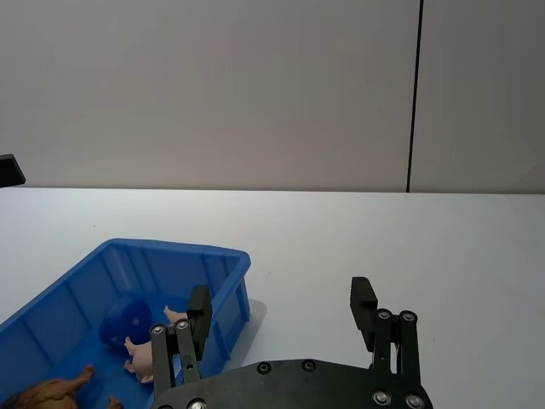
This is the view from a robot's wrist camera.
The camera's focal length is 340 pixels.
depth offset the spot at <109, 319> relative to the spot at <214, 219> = -22.7 cm
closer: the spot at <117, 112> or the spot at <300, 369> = the spot at <300, 369>
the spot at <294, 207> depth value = 53.8 cm
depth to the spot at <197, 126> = 58.6 cm
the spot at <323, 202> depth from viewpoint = 54.1 cm
